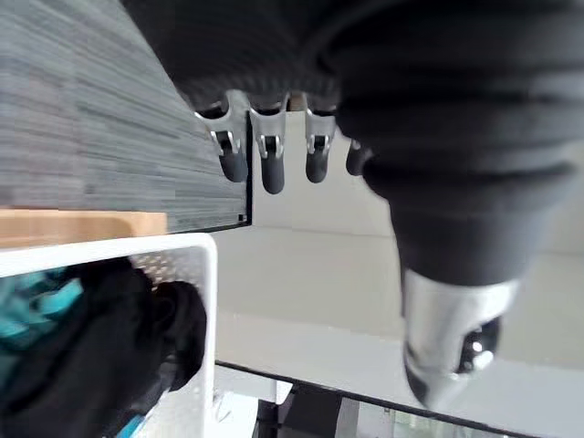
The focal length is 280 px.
What depth does the camera see pixel 48,349 at? Reply in plain English. Answer: The distance between the lens and pixel 48,349 is 18.9 cm.
Let me check the distance from pixel 352,133 to pixel 469,269. Reply in plain English. Answer: The vector from pixel 352,133 to pixel 469,269 has a length of 4.2 cm.
Depth to pixel 533,140, please. Reply in plain English. Answer: Pixel 533,140 lies at roughly 5.1 cm from the camera.
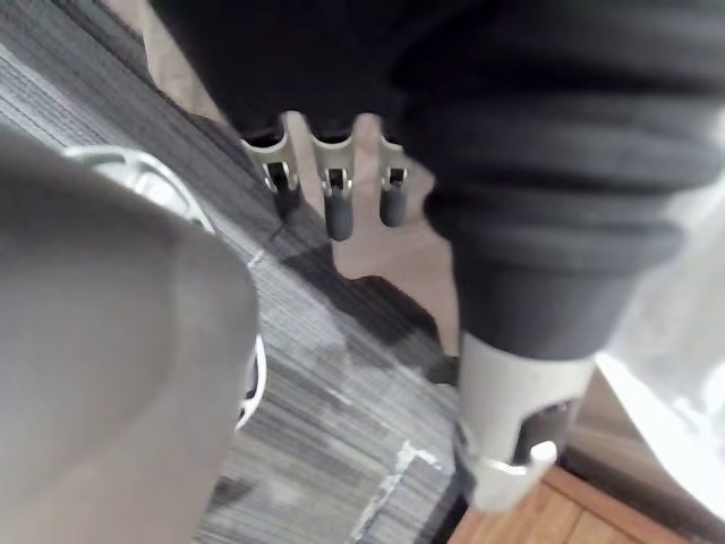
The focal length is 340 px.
What depth does the camera see pixel 19,351 at? Reply in plain English. Answer: The distance between the lens and pixel 19,351 is 8.8 cm.
Let me check the distance from pixel 143,396 to pixel 188,461. Reply in plain English. Answer: The vector from pixel 143,396 to pixel 188,461 has a length of 3.3 cm.
Depth to pixel 143,396, please. Reply in plain English. Answer: Pixel 143,396 lies at roughly 10.9 cm from the camera.
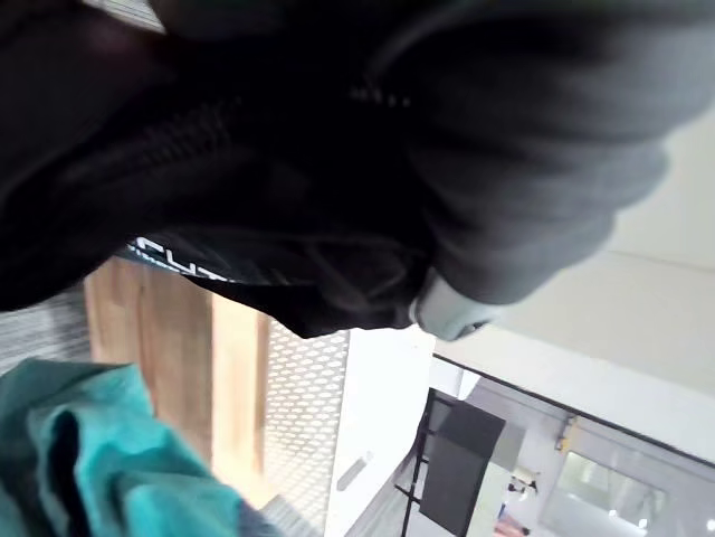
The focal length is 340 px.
What depth does the camera see pixel 154,137 at? Reply in plain English. Answer: The distance between the lens and pixel 154,137 is 8.4 cm.
Let me check the distance from pixel 470,237 to pixel 154,137. Reply in plain English. Answer: The vector from pixel 470,237 to pixel 154,137 has a length of 8.0 cm.
Depth to pixel 124,243, please. Reply in plain English. Answer: Pixel 124,243 lies at roughly 10.6 cm from the camera.
